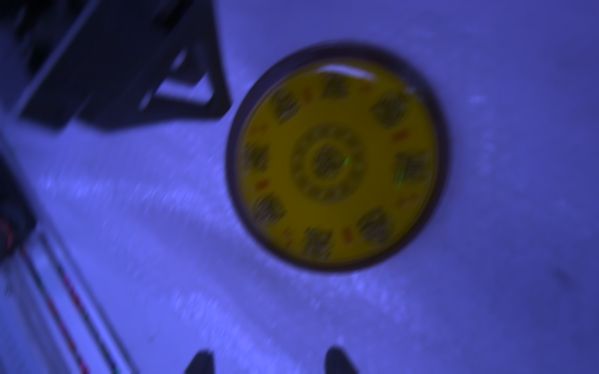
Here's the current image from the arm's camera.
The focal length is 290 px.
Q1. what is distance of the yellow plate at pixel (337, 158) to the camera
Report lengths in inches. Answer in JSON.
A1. {"estimate_in": 8.7}

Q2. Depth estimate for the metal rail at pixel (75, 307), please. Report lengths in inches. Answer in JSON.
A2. {"estimate_in": 10.2}

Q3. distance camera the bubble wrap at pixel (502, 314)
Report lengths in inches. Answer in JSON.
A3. {"estimate_in": 7.4}

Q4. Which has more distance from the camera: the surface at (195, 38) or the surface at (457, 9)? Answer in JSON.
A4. {"estimate": "surface at (457, 9)"}

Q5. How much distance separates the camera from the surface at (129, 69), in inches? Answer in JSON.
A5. {"estimate_in": 3.7}

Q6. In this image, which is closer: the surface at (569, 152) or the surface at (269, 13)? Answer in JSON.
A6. {"estimate": "surface at (569, 152)"}

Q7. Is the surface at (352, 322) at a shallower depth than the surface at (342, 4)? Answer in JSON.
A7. {"estimate": true}

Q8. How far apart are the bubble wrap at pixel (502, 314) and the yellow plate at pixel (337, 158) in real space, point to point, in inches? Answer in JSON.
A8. {"estimate_in": 5.5}

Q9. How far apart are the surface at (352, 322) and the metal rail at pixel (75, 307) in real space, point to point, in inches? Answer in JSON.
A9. {"estimate_in": 10.7}

